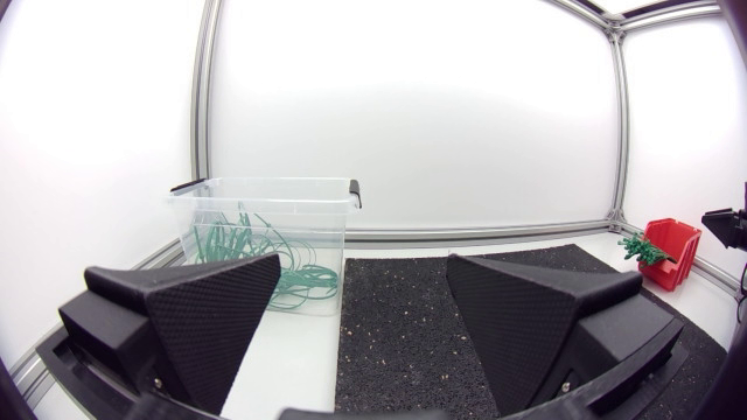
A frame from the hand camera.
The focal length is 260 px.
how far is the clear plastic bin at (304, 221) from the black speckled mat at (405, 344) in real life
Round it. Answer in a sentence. The direct distance between the black speckled mat at (405, 344) and the clear plastic bin at (304, 221) works out to 19cm.
